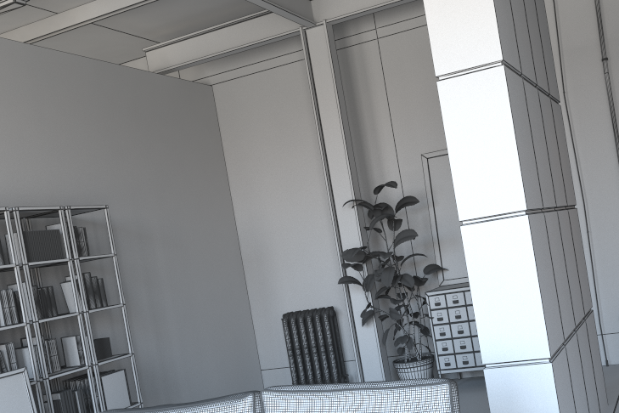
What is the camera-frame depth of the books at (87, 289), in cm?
612.0
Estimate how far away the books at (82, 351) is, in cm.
611.5
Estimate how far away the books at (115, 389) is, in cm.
614.4
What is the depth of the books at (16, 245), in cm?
555.9
